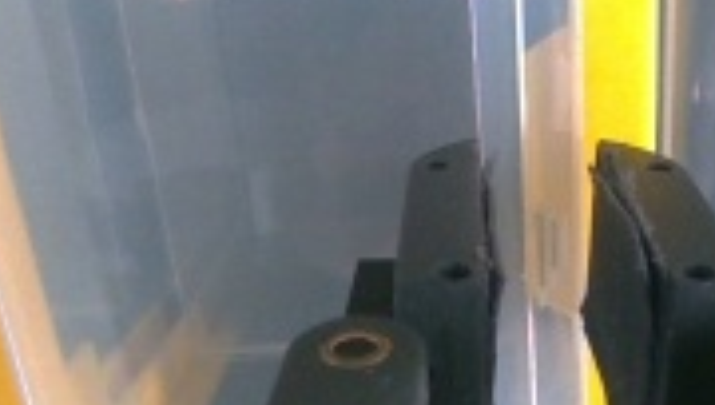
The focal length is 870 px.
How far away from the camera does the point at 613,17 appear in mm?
90

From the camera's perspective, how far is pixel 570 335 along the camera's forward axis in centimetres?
9.7

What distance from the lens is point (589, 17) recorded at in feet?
0.296

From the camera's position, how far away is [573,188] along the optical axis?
9.4cm

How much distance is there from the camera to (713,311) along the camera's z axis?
73 mm

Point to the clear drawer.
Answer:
(228, 136)
